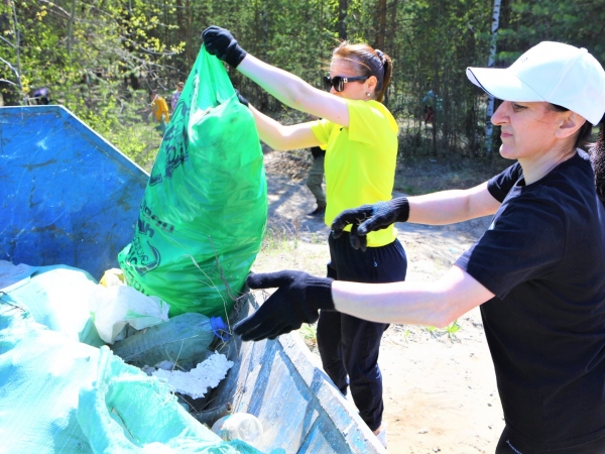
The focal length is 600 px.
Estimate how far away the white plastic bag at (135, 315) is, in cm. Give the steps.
Endpoints: (90, 309), (169, 309)
Real size ≈ 32.1 cm
Apparent size = 169 − 90 = 79 px
Depth = focal length × real size / apparent size = 600 × 32.1 / 79 = 243.8 cm
